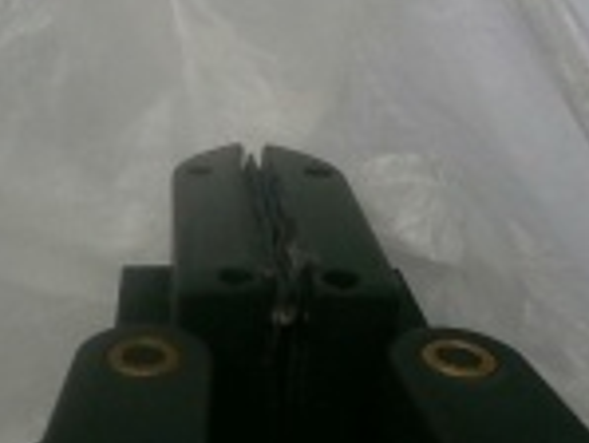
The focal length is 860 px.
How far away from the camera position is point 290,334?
7.9cm

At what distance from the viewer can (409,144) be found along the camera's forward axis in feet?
0.423

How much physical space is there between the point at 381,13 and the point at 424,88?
0.019 metres

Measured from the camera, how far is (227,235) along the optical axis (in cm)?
8.6

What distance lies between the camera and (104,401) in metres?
0.065

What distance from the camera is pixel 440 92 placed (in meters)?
0.135

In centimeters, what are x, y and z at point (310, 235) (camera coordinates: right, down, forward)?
(0.1, 0.1, 8.5)

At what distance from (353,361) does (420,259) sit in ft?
0.126

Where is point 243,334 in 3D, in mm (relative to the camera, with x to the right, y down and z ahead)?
(-5, 10, 77)

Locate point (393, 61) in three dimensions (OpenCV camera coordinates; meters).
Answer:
(0.015, -0.026, 0.141)

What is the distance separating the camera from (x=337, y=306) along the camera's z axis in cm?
7.6

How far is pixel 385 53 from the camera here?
0.142m

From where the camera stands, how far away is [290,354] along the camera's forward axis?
0.259ft

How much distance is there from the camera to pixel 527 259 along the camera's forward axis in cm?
11.5
